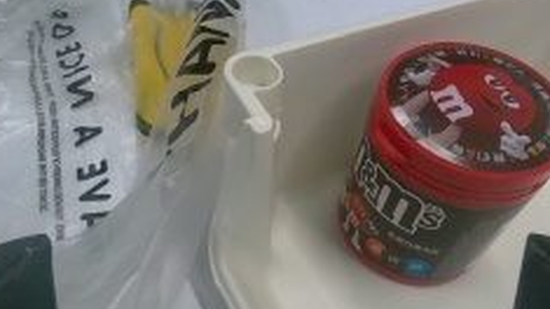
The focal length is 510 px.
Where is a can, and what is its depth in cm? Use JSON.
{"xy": [466, 139], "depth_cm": 15.7}
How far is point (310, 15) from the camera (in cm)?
31.4
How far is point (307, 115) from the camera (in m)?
0.20
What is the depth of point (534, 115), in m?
0.16
